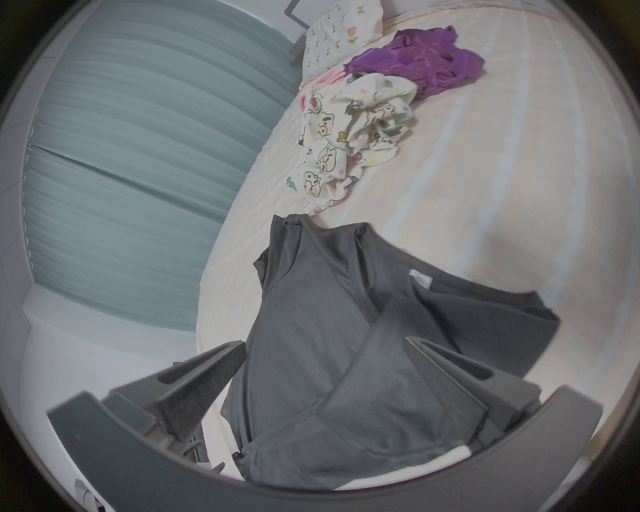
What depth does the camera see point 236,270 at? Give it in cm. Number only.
54.0
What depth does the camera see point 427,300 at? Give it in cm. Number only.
12.8
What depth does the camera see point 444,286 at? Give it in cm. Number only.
12.4
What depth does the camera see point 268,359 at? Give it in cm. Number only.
26.6
